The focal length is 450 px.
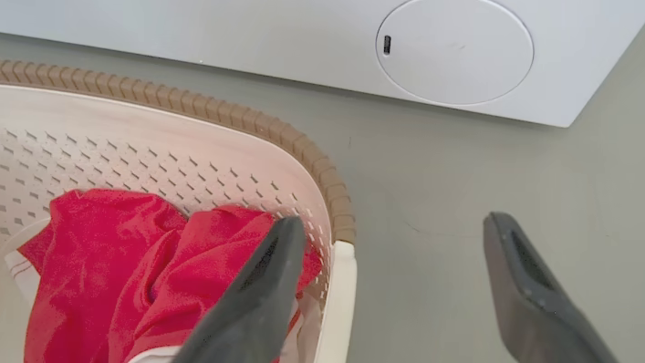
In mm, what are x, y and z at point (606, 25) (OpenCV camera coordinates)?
(146, -81, 207)

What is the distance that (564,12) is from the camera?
208mm

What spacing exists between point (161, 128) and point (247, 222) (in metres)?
0.070

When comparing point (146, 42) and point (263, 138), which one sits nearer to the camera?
point (263, 138)

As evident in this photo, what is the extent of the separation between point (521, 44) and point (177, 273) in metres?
0.219

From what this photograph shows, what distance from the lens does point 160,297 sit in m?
0.230

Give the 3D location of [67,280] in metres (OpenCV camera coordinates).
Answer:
(-0.161, 0.063, 0.310)

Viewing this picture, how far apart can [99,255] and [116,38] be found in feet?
0.494

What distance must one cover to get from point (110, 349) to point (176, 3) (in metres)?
0.200

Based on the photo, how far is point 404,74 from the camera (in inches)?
11.27

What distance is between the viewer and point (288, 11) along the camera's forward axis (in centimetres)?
26.0

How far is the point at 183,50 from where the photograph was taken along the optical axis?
324 millimetres

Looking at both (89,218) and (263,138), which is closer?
(263,138)

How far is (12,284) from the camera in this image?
1.146 ft

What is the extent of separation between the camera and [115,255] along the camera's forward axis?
307mm

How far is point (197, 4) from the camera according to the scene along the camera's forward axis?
0.274 m

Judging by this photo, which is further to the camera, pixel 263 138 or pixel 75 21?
pixel 75 21

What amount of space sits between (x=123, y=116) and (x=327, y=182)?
0.424 feet

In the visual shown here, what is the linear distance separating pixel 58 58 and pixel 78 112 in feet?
0.510

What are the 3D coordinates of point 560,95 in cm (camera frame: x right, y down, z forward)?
(15.3, -5.5, 26.5)

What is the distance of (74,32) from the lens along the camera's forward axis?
33.6cm
